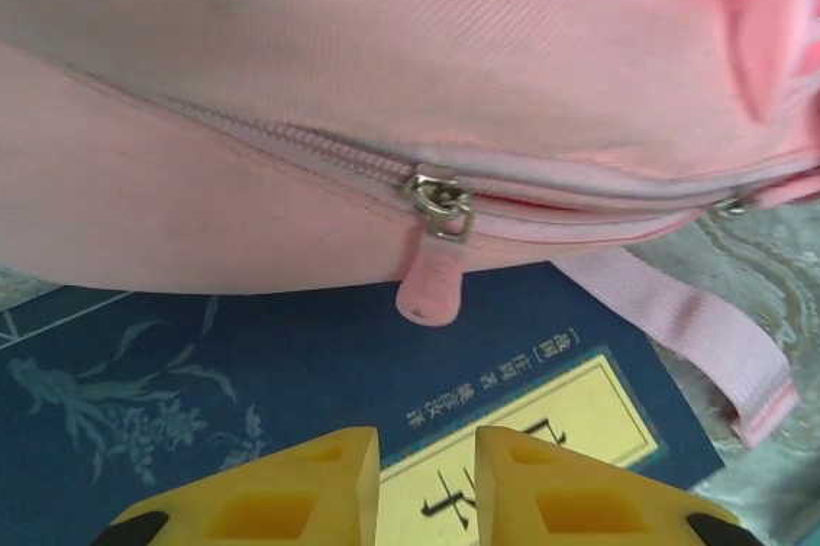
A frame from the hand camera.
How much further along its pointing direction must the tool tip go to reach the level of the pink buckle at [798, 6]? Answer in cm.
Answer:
4.3 centimeters.
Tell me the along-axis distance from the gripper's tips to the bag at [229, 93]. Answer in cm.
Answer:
3.0 centimeters.
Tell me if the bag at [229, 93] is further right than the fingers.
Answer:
Nope.
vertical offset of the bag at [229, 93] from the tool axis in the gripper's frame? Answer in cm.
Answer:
Up: 5.3 centimeters.
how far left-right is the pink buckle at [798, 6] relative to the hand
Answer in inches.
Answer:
Right: 2.6 inches.
